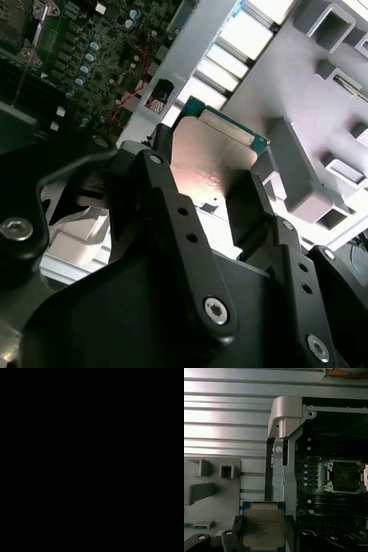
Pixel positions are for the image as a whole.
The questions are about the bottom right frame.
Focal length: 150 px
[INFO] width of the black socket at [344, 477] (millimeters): 62
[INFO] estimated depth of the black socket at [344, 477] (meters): 0.337
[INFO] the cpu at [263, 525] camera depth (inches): 6.0
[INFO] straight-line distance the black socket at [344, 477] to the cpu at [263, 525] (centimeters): 26.7
